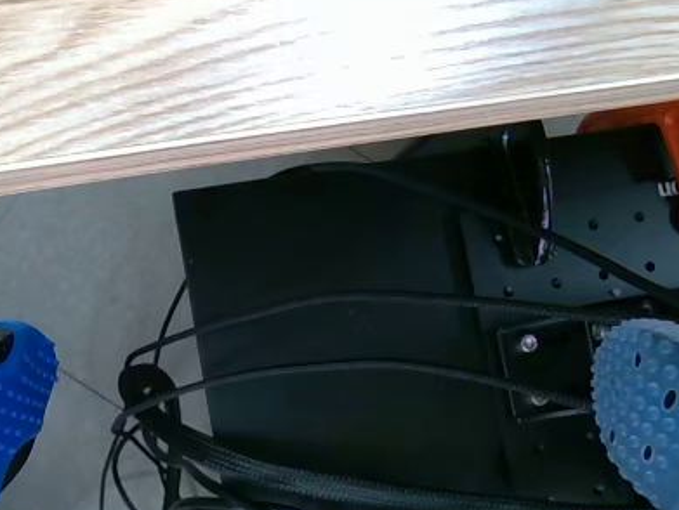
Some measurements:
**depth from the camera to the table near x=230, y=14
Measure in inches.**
6.1 in

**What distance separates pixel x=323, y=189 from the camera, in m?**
0.384 m

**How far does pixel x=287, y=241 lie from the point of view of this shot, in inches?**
14.8 in

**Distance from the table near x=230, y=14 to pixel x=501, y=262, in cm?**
26.9 cm

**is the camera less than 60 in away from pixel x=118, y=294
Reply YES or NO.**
YES

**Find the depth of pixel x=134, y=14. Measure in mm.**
149 mm

